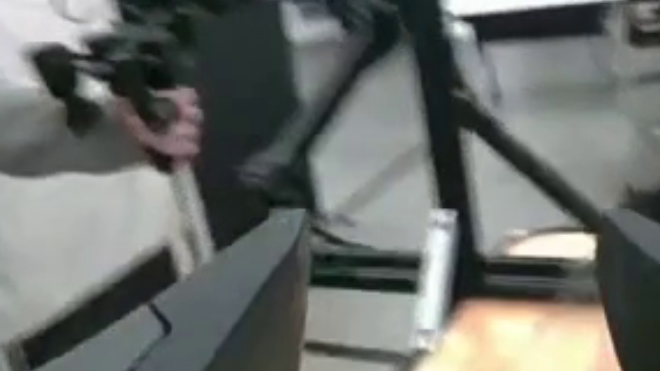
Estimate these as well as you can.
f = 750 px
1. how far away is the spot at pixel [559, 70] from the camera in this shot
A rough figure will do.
About 509cm
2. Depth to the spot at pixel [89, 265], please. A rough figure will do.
About 264cm
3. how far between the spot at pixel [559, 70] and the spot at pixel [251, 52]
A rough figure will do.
About 265cm
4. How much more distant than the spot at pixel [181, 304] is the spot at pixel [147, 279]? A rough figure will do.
About 283cm
